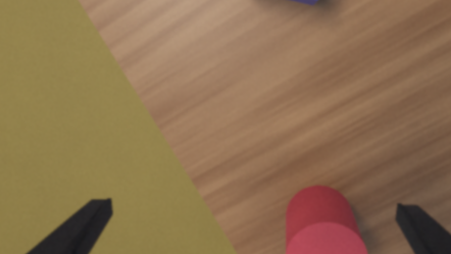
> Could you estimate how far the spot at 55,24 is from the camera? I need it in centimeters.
Its depth is about 28.8 cm.
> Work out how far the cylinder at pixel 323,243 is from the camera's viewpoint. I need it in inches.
Roughly 9.1 in from the viewpoint.
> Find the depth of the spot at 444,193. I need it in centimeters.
Somewhere near 27.5 cm.
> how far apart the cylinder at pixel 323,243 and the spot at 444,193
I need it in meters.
It comes to 0.100 m.
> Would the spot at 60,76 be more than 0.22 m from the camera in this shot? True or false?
True
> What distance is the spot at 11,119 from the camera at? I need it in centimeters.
I'd estimate 30.5 cm.
